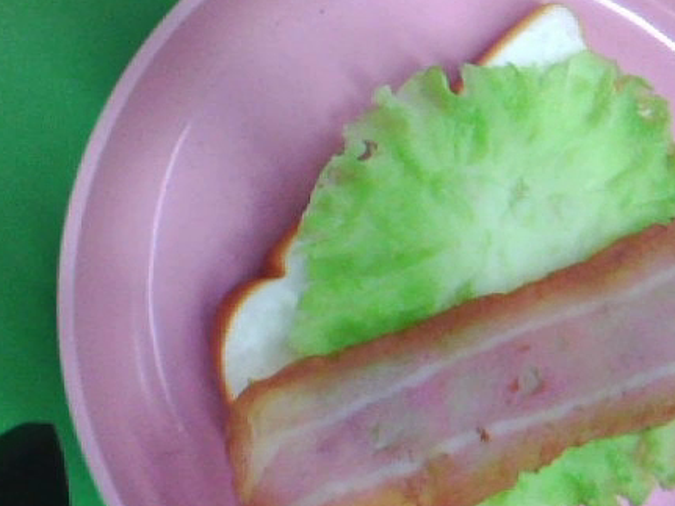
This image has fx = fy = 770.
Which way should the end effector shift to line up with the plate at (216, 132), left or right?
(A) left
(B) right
A
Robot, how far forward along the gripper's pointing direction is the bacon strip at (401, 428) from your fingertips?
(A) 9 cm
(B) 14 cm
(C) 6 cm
C
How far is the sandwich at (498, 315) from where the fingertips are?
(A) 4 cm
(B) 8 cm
B
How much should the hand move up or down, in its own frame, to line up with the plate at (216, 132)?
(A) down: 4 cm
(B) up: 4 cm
B
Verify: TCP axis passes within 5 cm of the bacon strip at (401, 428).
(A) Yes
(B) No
A
